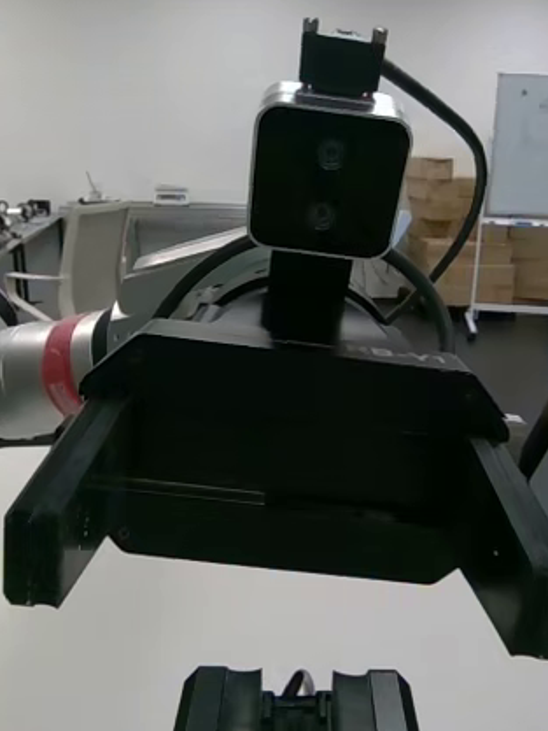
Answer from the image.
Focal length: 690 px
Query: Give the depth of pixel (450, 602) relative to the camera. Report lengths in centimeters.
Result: 75.3 cm
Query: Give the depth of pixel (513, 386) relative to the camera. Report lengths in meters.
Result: 3.752 m
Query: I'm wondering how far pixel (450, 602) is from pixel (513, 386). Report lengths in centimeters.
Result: 320.9 cm
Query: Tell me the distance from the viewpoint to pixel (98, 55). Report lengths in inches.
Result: 183.9 in
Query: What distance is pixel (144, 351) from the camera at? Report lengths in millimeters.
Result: 186 mm
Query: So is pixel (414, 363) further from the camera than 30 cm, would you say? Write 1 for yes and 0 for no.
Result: 0
